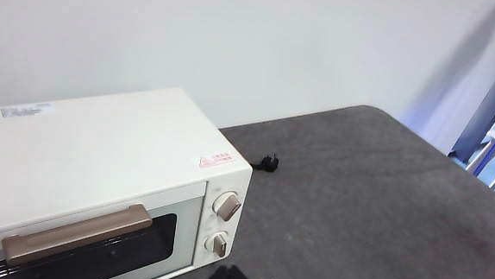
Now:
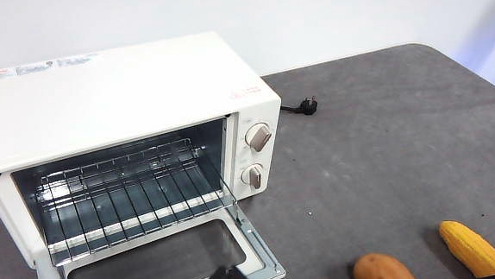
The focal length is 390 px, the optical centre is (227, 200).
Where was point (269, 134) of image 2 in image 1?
[239, 204]
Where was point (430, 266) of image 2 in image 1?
out of view
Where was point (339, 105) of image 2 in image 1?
[299, 164]
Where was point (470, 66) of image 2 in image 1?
[417, 129]
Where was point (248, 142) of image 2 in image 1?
[216, 211]
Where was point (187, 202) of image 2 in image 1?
[143, 271]
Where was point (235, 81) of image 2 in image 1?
[204, 146]
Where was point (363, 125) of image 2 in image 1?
[323, 186]
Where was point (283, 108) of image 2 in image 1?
hidden
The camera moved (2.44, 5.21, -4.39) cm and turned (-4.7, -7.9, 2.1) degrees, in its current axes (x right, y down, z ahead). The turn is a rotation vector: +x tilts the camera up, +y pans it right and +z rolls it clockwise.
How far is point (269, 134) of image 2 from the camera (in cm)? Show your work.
In image 1: (239, 204)
Lens distortion: small
With the camera's turn undone = (239, 204) rotated by (4.7, 7.9, -2.1) degrees = (293, 170)
Parallax in y = 170 - 134 = 36 px
Pixels from centre = 170 - 200 = -30 px
Depth = (focal length · move down - pixels from centre · move ahead) / parallax = (390 · 5.21 - (-30) · (-4.39)) / 36 = (2031.9 - 131.7) / 36 = 1900.2 / 36 = 52.8 cm
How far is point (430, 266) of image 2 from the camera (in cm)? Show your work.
In image 1: out of view, so can't triangulate
Depth ≈ 58.5 cm
